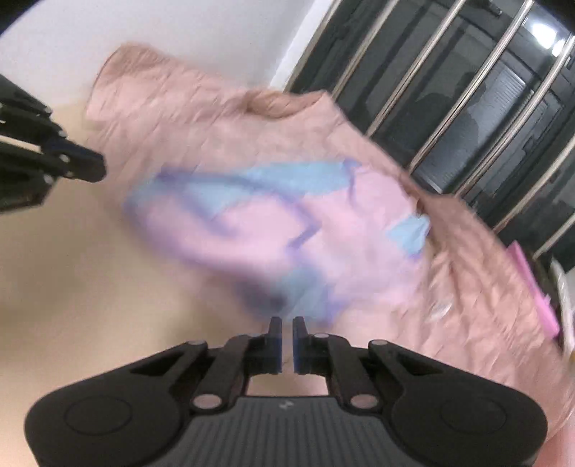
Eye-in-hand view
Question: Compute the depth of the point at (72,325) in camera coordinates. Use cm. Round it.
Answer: 18

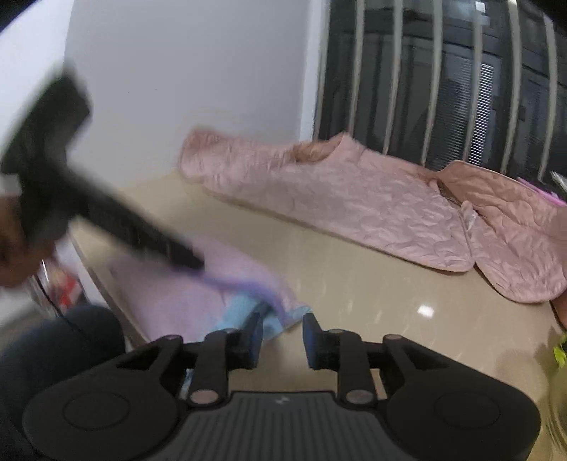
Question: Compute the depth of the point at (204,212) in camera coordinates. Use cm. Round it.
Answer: 41

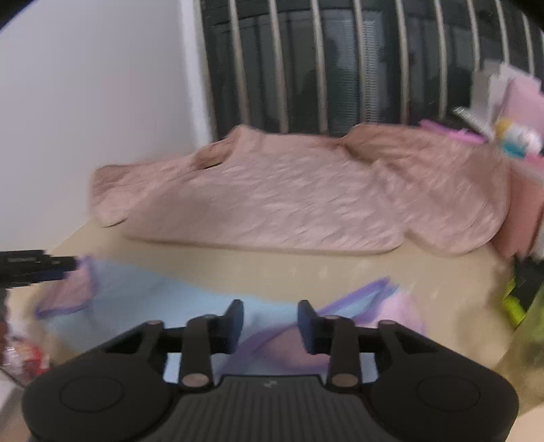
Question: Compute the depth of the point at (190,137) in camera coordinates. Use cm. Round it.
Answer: 96

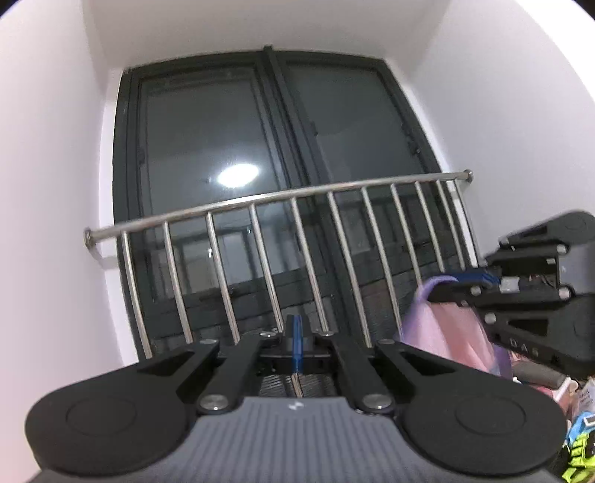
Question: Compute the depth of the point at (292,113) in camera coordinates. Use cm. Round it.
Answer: 103

